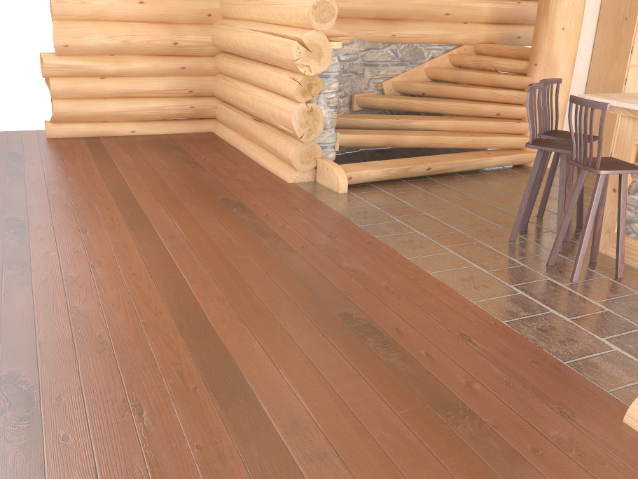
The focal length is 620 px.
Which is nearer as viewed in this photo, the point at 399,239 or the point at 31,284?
the point at 31,284

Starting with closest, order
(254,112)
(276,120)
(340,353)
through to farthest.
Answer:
(340,353), (276,120), (254,112)

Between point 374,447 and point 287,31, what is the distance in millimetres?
5046

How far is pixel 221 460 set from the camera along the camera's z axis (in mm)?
2686

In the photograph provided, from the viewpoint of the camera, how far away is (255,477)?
2595 mm

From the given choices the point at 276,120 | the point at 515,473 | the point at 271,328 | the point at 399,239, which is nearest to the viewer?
the point at 515,473

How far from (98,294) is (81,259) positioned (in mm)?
660

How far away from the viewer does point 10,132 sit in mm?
8829

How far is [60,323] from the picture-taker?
3737mm

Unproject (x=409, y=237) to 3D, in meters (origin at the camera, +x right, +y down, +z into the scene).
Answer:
(0.78, -0.02, 5.39)

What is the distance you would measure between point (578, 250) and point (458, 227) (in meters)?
1.29

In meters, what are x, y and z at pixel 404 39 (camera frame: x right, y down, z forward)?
(1.14, -2.66, 8.23)

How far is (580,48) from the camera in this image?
795 centimetres

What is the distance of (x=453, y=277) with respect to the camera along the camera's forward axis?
462 cm

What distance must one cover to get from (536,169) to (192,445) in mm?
3689

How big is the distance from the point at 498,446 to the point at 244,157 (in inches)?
226

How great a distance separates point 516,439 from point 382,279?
1.81m

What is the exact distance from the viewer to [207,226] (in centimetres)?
545

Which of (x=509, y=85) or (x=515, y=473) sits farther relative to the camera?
(x=509, y=85)

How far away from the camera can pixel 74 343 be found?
3528mm

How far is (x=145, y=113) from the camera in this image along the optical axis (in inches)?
351

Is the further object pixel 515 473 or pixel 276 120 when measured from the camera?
pixel 276 120

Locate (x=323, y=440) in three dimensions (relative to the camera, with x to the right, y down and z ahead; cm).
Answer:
(2, 91, 283)
